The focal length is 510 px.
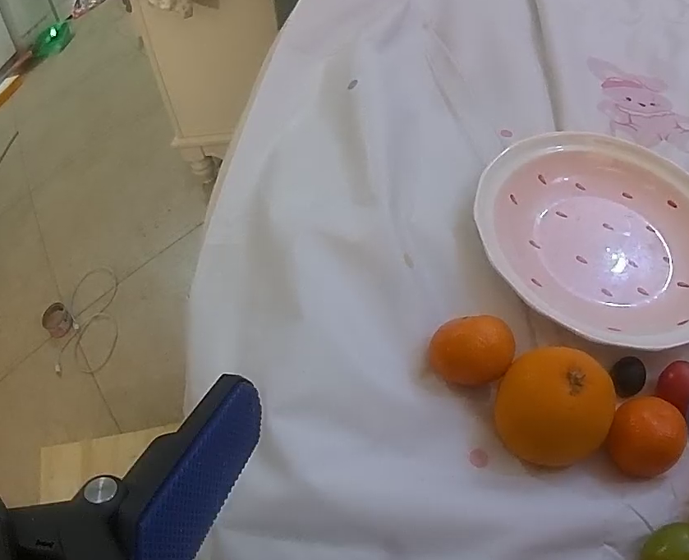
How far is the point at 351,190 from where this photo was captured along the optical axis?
34.3 centimetres

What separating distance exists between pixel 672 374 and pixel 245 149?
365 mm

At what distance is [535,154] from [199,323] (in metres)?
0.276

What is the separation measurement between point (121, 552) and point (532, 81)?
490mm

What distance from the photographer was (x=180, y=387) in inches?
34.55

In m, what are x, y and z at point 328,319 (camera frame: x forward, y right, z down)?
(0.286, -0.010, 0.022)

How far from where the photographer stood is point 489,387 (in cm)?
26.2

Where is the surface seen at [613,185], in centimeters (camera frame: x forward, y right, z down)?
(35.4, 21.0, -7.4)

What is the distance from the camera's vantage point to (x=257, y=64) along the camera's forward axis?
0.876m

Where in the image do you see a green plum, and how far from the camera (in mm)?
[672, 551], 169 mm

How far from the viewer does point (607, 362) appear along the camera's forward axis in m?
0.266

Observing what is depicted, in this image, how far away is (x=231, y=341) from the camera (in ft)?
1.034

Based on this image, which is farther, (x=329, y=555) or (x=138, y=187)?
(x=138, y=187)

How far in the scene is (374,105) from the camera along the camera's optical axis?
0.386 meters

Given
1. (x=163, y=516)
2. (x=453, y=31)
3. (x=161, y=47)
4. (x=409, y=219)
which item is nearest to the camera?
(x=163, y=516)

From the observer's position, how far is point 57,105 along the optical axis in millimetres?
1630

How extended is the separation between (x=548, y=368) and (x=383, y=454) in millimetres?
92

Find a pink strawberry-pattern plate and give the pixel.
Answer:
(505, 201)

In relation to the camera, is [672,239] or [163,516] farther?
[672,239]
